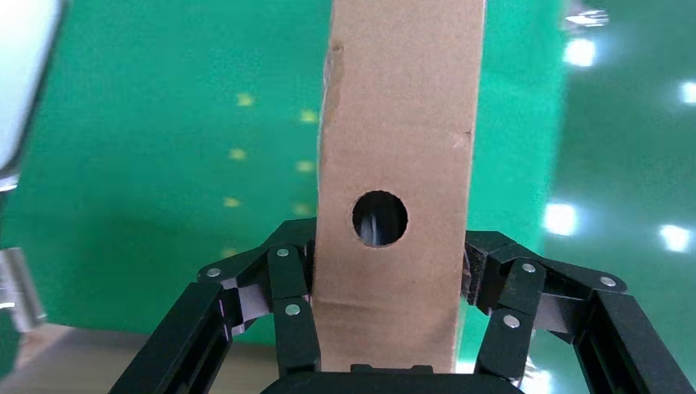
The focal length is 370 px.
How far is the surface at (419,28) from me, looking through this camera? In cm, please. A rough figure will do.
11
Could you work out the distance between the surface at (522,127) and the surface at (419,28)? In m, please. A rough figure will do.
0.45
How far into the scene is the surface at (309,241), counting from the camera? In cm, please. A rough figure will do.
12
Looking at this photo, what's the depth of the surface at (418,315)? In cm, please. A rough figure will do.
12
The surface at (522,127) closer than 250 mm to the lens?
no
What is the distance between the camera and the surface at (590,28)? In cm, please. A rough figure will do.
53
